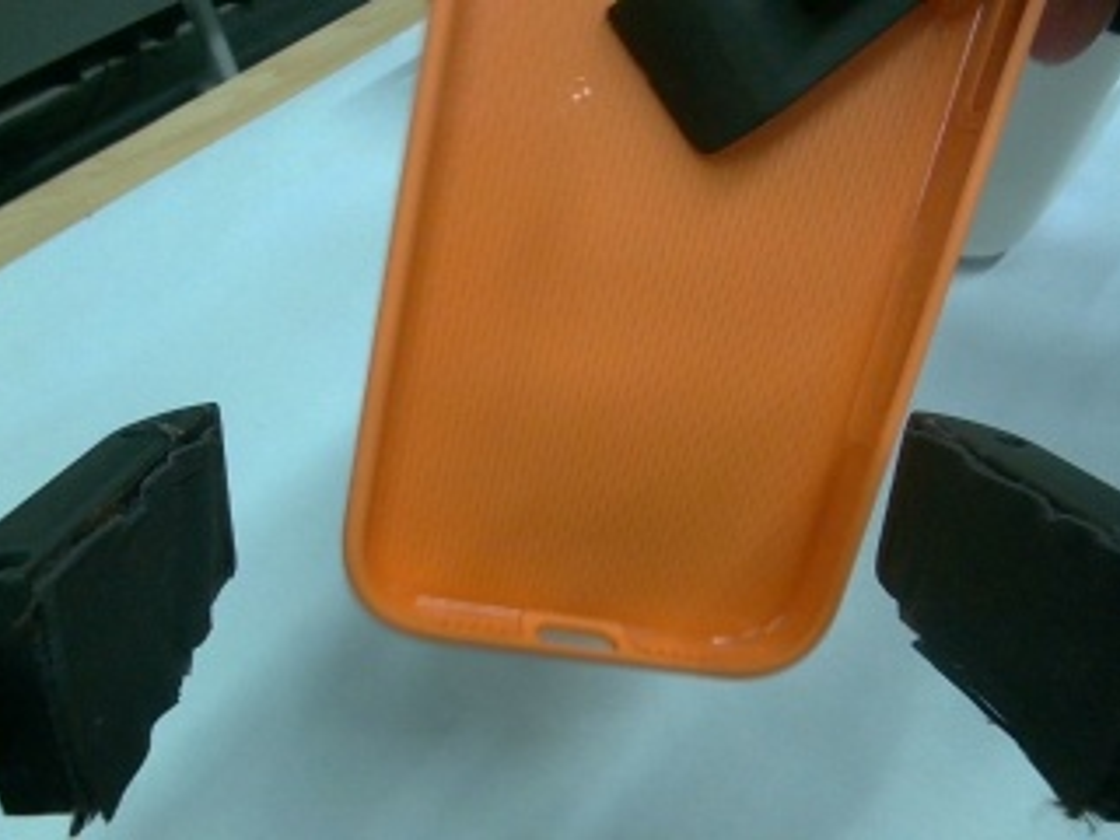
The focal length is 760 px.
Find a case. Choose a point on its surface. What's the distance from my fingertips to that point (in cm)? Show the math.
Where the fingertips would meet: at (551, 471), depth ≈ 11.4 cm
Case: at (621, 421), depth ≈ 11.6 cm
Forward = object depth − fingertip depth = 11.6 − 11.4 = 0.2 cm
Right of the fingertips ≈ 1.1 cm
Down from the fingertips ≈ -0.7 cm
Distance = √(forward² + right² + down²) = √(0.2² + 1.1² + (-0.7)²) = 1.3 cm
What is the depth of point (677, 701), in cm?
18.7
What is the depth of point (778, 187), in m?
0.107
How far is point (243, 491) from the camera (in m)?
0.246
